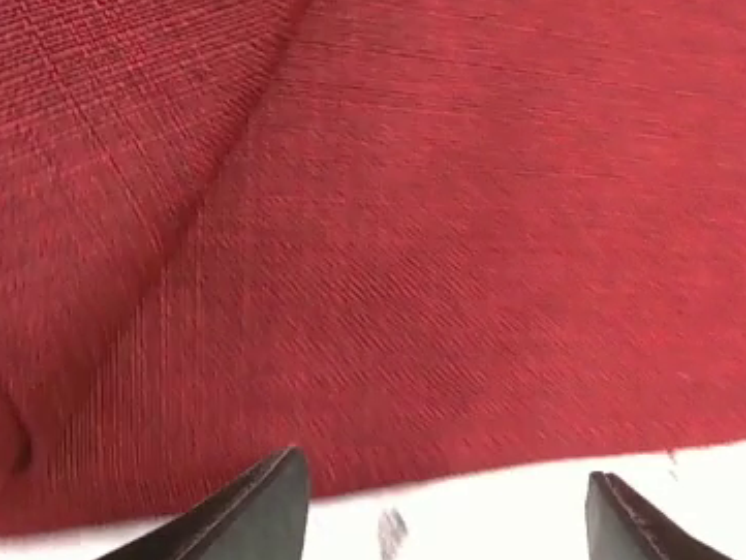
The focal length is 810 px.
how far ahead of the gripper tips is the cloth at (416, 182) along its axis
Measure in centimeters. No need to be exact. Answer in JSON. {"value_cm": 5}
